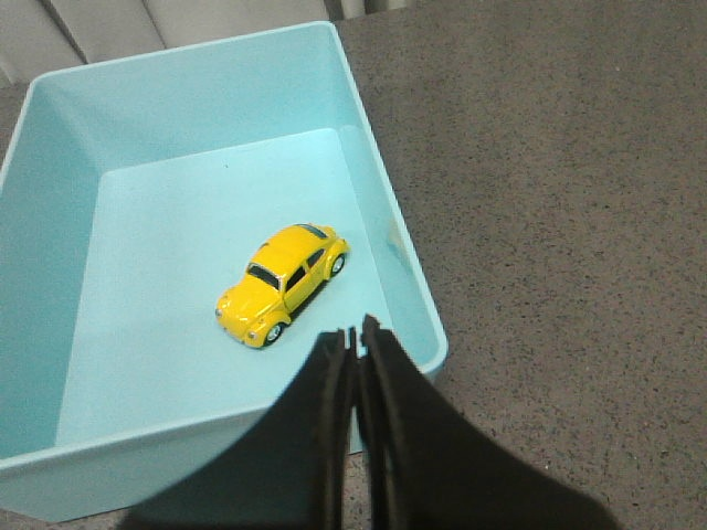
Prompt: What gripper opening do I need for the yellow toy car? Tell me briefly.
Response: Somewhere near 1.9 inches.

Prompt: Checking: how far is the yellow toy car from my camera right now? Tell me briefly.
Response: 14.2 inches, roughly.

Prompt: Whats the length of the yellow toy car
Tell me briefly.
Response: 4.0 inches.

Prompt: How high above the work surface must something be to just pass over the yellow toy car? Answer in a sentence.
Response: It reaches 1.7 inches.

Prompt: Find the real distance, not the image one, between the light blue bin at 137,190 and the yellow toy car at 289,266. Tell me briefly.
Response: Roughly 7.9 inches.

